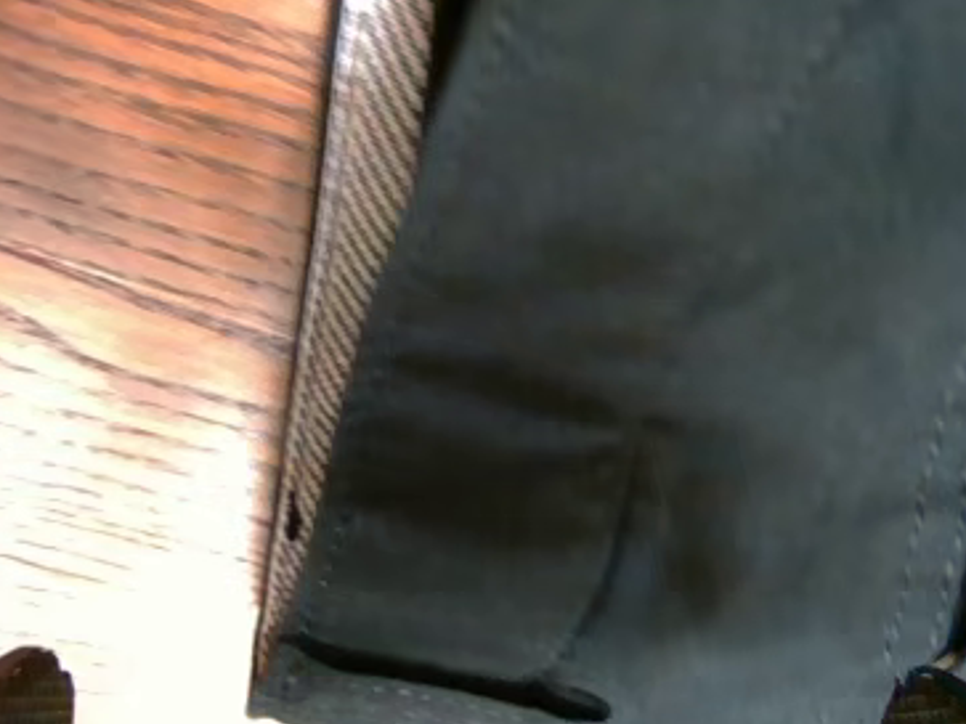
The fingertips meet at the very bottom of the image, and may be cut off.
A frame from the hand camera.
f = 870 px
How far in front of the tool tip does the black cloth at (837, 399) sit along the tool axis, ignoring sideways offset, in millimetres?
73 millimetres
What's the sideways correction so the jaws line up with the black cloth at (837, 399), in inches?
2.6 inches right
